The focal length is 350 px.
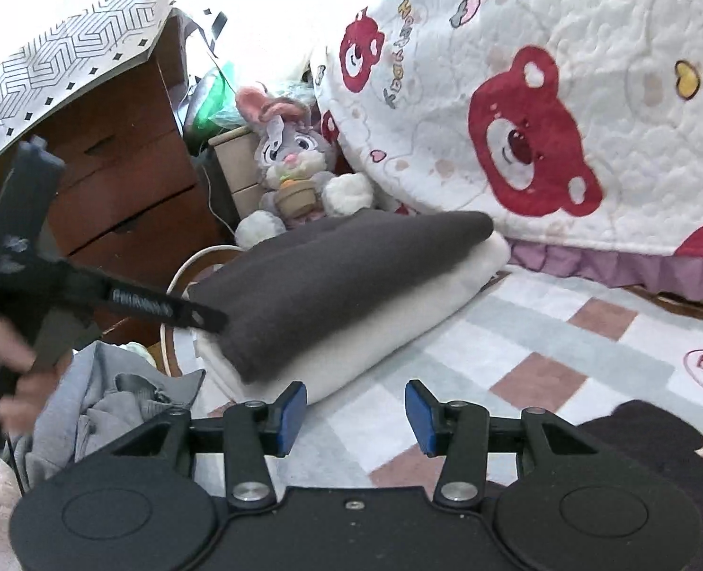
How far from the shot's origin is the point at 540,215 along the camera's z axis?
437 mm

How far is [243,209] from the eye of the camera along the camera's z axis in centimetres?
89.0

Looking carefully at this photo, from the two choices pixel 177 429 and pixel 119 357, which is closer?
pixel 177 429

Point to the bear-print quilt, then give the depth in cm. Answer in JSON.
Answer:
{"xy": [596, 100], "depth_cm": 28.7}

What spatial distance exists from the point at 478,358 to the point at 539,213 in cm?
24.9

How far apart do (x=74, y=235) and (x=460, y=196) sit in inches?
29.77

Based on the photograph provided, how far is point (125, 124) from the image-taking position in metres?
0.538

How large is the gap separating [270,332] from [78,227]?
0.575m

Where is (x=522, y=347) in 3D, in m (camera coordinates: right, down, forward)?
(0.172, 0.061, 0.320)

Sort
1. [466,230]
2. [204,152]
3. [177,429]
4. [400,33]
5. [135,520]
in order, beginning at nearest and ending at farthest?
[135,520], [177,429], [466,230], [400,33], [204,152]

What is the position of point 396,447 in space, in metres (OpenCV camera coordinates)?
(0.037, 0.133, 0.266)

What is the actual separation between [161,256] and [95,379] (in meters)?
0.327

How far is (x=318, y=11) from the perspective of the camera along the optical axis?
882mm

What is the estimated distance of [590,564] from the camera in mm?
30

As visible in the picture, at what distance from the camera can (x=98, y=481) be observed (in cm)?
4.7

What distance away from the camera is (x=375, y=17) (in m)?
0.617

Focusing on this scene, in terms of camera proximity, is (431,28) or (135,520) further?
(431,28)

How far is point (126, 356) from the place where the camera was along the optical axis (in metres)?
0.460
